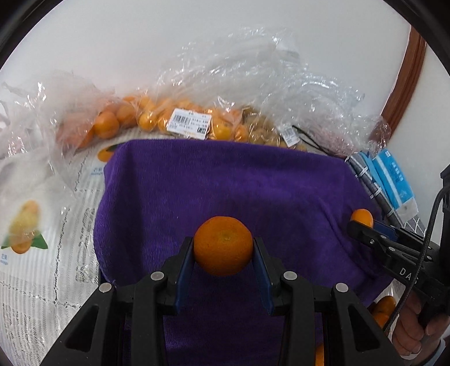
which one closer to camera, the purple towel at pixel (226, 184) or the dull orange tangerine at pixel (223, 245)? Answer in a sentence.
Between the purple towel at pixel (226, 184) and the dull orange tangerine at pixel (223, 245), the one that comes first in depth is the dull orange tangerine.
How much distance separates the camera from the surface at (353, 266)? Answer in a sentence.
Seen from the camera, the surface at (353, 266) lies at a depth of 154 mm.
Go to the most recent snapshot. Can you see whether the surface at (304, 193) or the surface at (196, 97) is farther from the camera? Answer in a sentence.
Of the surface at (304, 193) and the surface at (196, 97), the one farther from the camera is the surface at (196, 97).
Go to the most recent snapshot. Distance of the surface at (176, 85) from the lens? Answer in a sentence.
Looking through the camera, the surface at (176, 85) is about 244 mm away.
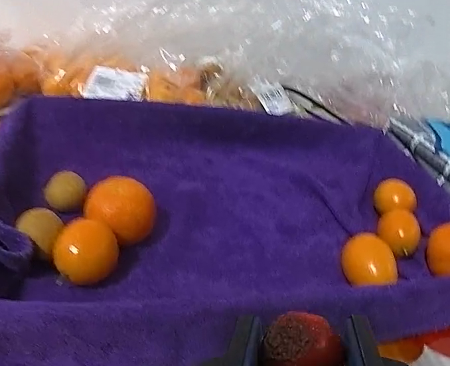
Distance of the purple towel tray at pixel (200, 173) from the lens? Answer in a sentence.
The purple towel tray at pixel (200, 173) sits 308 mm from the camera.
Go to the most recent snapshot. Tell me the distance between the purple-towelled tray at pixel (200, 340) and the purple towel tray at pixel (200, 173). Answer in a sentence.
The Euclidean distance from the purple-towelled tray at pixel (200, 340) to the purple towel tray at pixel (200, 173) measures 164 mm.
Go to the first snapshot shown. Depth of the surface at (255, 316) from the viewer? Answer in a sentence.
Looking through the camera, the surface at (255, 316) is about 107 mm away.
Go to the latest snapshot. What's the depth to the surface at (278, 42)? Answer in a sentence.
The estimated depth of the surface at (278, 42) from the camera is 438 mm.
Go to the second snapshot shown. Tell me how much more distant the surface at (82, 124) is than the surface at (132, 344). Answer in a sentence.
The range offset of the surface at (82, 124) beyond the surface at (132, 344) is 145 mm.
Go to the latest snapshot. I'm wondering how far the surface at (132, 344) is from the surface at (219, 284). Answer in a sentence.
From the surface at (219, 284) to the surface at (132, 344) it is 72 mm.
